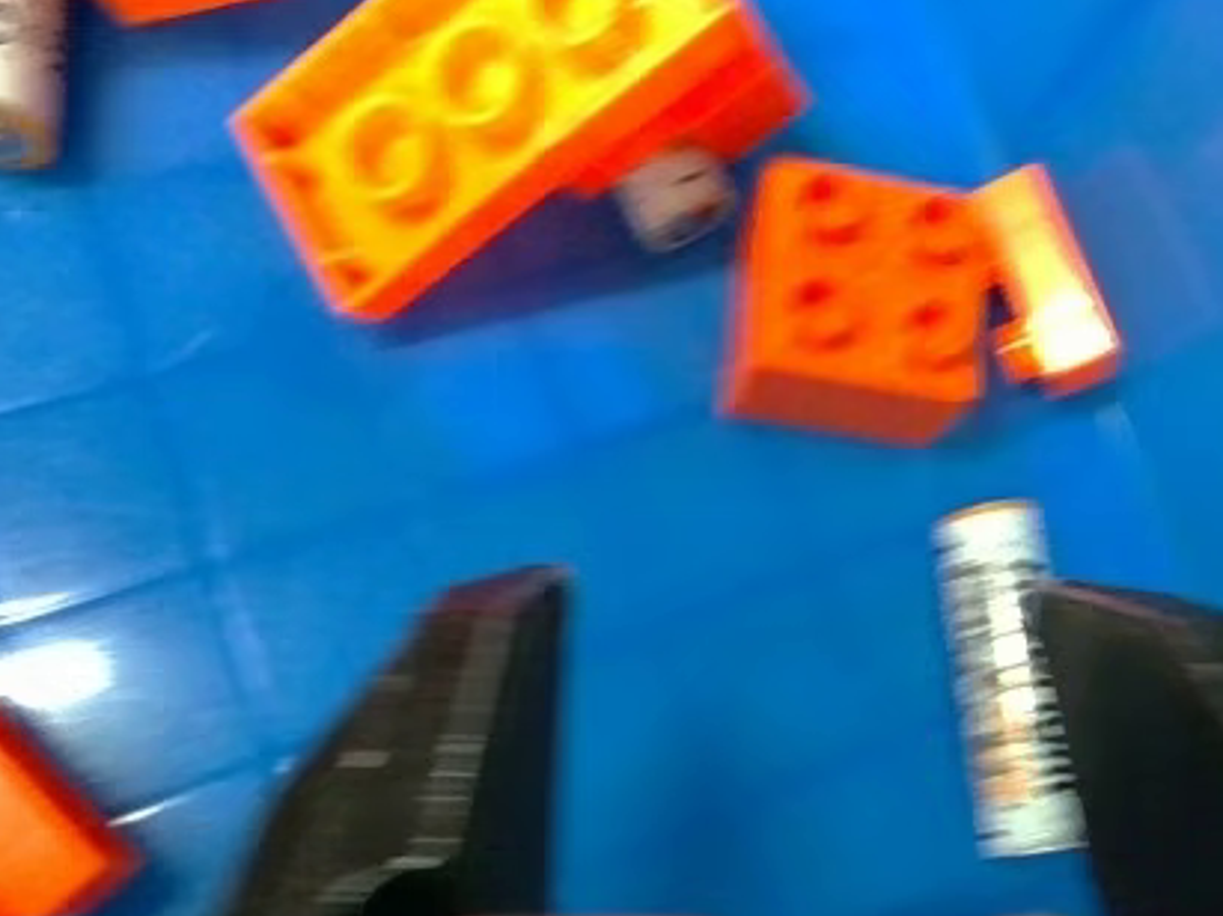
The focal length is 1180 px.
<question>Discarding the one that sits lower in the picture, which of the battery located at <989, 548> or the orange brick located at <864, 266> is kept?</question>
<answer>The orange brick</answer>
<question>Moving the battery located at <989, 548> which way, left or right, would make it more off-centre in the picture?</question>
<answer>Right</answer>
